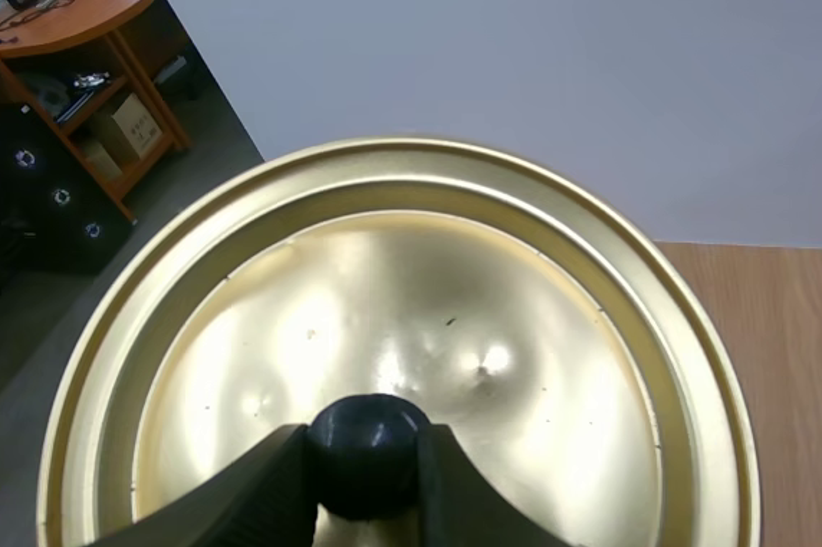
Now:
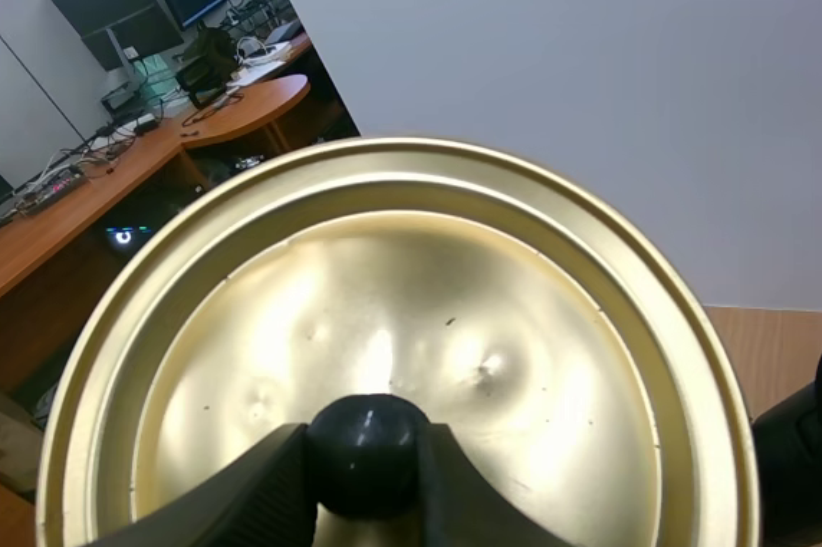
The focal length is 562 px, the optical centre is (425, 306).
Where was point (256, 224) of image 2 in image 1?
moved
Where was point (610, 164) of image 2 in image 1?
[472, 82]
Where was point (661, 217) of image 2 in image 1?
[526, 142]
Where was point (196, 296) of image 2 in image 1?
moved
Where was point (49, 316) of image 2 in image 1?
out of view
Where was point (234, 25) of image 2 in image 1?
out of view
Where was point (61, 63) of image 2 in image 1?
out of view
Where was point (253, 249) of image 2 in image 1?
moved
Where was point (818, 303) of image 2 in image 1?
[672, 232]
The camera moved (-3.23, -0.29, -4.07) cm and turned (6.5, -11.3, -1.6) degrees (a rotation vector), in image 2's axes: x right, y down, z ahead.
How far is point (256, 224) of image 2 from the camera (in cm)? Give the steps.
In image 1: it moved, so can't triangulate
Estimated depth ≈ 15.4 cm
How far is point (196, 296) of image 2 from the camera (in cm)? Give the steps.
In image 1: it moved, so can't triangulate
Estimated depth ≈ 15.5 cm
